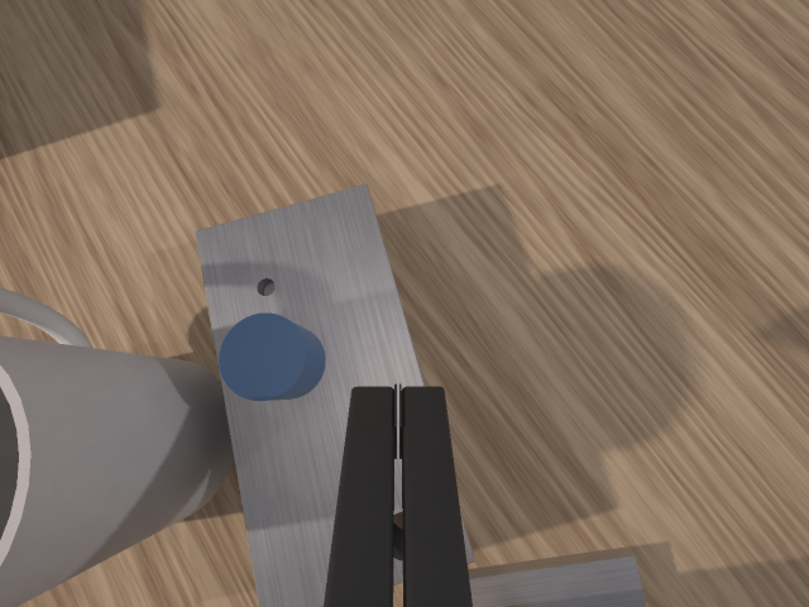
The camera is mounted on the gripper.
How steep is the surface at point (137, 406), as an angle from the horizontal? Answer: 90 deg
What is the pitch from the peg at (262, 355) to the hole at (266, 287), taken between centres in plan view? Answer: 1.5 in
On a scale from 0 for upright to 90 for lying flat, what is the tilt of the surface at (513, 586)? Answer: 90 deg
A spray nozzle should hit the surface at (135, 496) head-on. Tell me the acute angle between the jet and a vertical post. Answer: 90 deg
